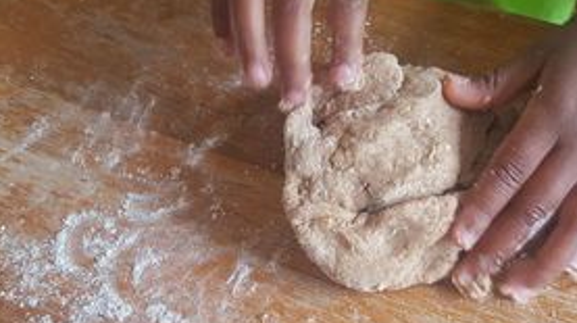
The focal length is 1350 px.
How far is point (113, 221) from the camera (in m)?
0.710
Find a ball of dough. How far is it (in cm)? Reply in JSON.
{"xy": [382, 176], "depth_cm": 67.5}
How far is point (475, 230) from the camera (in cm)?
67.1
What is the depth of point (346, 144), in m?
0.679
